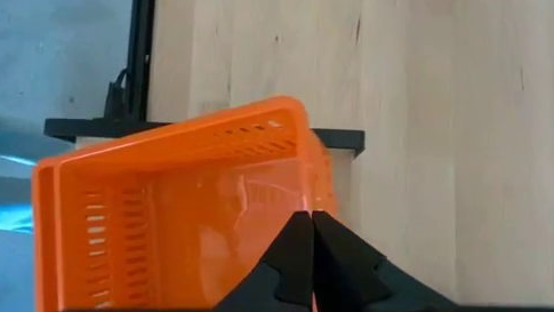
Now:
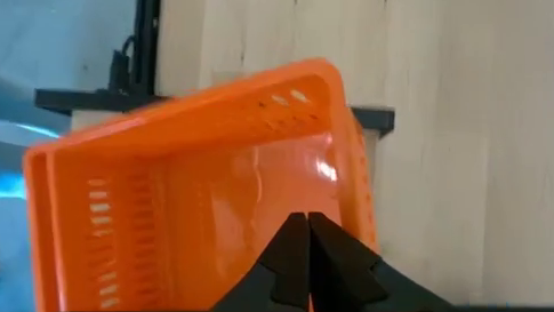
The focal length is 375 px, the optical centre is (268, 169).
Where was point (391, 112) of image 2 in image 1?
[361, 133]
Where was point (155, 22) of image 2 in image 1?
[147, 58]
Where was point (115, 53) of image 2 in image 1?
[111, 85]
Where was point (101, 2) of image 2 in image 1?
[87, 37]
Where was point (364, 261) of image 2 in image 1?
on the gripper
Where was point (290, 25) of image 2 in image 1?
[272, 60]
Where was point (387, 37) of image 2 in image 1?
[360, 69]
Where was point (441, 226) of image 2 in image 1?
[416, 240]
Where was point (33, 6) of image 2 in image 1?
[20, 41]
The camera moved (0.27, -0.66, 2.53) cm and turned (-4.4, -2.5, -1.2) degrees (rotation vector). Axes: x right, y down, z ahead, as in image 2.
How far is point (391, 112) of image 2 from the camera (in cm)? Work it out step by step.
Same point in image 1: (361, 133)
Lens distortion: small
With the camera's turn undone = (361, 133) rotated by (4.4, 2.5, 1.2) degrees = (381, 105)
Parallax in x = 381 - 391 = -10 px
Pixels from centre = 381 - 268 = 113 px
Depth = (focal length · move right - pixels from centre · move ahead) / parallax = (375 · 0.27 - 113 · 2.53) / (-10) = (101.25 - 285.89) / (-10) = -184.64 / (-10) = 18.5 cm
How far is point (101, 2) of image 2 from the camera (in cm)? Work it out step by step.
Same point in image 1: (87, 37)
Lens distortion: small
With the camera's turn undone = (87, 37) rotated by (4.4, 2.5, 1.2) degrees = (105, 3)
Parallax in x = 105 - 101 = 4 px, too small to triangulate
Depth by eye ≈ 122.7 cm
